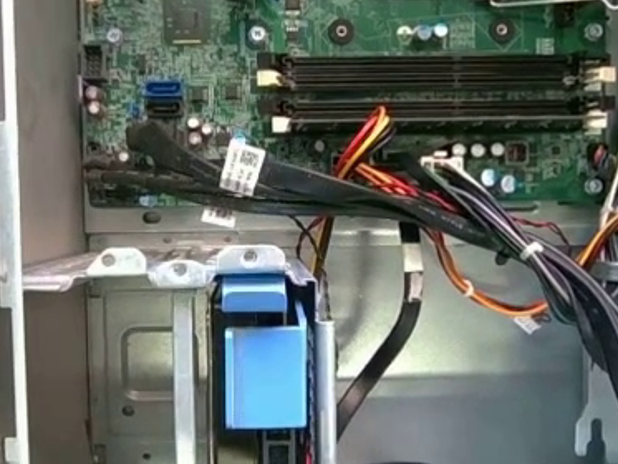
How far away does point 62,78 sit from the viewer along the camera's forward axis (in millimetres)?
268

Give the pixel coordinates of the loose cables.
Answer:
(555,272)

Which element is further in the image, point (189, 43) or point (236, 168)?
point (189, 43)

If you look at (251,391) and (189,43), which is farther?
(189,43)

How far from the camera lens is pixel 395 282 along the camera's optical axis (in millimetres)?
332

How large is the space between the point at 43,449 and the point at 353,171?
159 mm

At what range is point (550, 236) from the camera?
0.32 metres

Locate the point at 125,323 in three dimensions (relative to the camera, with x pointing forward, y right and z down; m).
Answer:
(0.316, -0.090, 0.045)

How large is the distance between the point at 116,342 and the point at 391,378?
0.14 m

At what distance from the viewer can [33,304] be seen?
235 millimetres

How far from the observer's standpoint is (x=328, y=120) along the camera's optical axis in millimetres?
292

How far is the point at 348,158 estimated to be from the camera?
0.819ft

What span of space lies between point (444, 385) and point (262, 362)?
190mm

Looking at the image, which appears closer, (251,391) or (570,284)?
(251,391)

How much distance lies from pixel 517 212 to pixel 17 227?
0.24m

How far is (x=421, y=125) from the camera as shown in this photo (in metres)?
0.30

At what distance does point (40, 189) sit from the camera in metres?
0.24

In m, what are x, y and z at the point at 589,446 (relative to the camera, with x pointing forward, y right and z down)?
(0.287, 0.119, 0.091)
